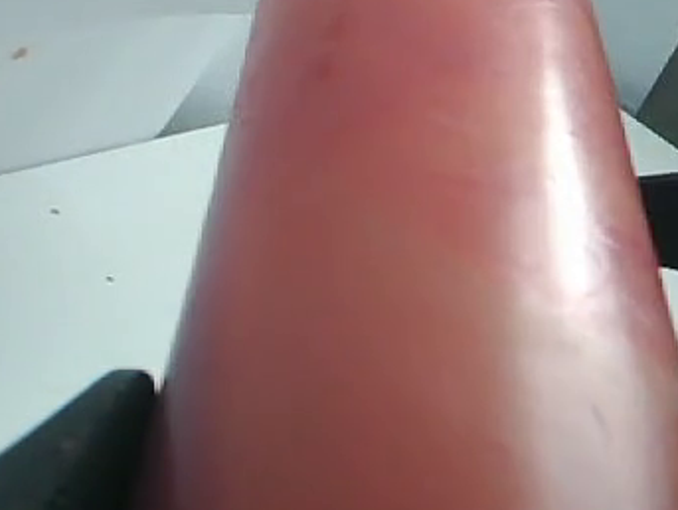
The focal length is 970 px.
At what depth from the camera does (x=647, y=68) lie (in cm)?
96.1

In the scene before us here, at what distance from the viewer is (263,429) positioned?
9.3 centimetres

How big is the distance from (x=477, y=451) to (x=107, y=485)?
38mm

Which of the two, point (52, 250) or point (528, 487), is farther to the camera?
point (52, 250)

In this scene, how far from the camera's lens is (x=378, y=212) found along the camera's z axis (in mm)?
102

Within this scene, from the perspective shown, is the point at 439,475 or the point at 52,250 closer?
the point at 439,475

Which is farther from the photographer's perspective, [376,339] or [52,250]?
[52,250]

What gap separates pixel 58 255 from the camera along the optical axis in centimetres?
49.8

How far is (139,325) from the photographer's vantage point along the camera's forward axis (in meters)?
0.479

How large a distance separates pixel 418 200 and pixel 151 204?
468 mm

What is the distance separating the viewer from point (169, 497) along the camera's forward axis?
0.098 metres

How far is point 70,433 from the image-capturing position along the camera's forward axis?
9.9 cm

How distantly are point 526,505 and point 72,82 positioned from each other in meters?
0.452

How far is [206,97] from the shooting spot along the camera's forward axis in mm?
600

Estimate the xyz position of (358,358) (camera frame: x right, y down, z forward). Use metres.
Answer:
(0.002, 0.010, 0.093)

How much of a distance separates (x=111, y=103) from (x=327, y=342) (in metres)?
0.466

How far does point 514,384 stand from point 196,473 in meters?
0.032

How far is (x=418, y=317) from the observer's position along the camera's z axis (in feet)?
0.308

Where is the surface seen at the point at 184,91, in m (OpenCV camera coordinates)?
(-0.090, -0.096, 0.574)

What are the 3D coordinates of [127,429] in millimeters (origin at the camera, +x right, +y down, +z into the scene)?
(-22, 18, 106)

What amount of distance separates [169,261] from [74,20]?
0.435 feet
